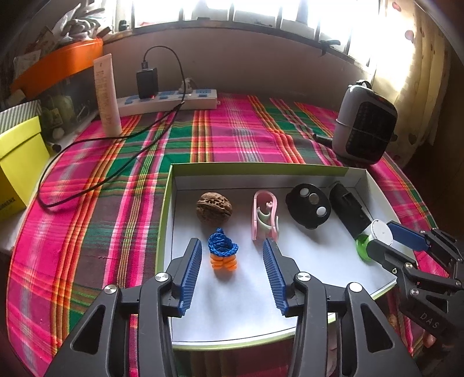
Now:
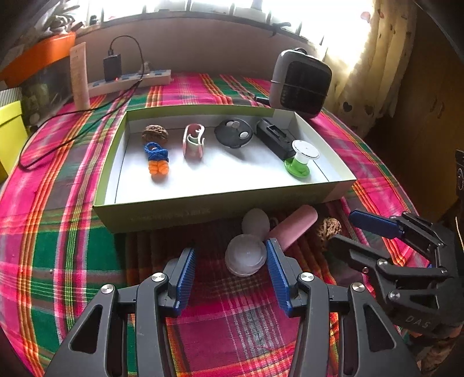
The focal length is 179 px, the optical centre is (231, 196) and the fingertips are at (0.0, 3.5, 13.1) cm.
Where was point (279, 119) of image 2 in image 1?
[349, 178]
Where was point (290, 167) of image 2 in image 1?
[360, 248]
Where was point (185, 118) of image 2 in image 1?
[250, 178]
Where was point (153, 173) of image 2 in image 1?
[217, 268]
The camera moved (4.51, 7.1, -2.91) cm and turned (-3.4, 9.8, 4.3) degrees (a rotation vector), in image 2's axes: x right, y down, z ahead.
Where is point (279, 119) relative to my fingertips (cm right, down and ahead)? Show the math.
Same point in image 1: (349, 178)
Lens distortion: too large to triangulate
Depth by eye ≈ 24.9 cm
Right of the camera ≈ 7.2 cm
Down from the camera ≈ -11.8 cm
Offset = (right, down, depth) − fingertips = (7.2, -11.8, 24.9) − (0.0, 3.5, 13.1) = (7.2, -15.3, 11.8) cm
Between the fingers? no
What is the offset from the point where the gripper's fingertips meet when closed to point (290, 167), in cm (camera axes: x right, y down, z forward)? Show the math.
Same point in image 1: (360, 248)
Lens distortion: too large to triangulate
Depth by eye ≈ 19.8 cm
Right of the camera ≈ 6.7 cm
Down from the camera ≈ -3.4 cm
Offset = (right, down, depth) − fingertips = (6.7, -3.4, 19.8) − (0.0, 3.5, 13.1) = (6.7, -6.9, 6.7) cm
Between the fingers? no
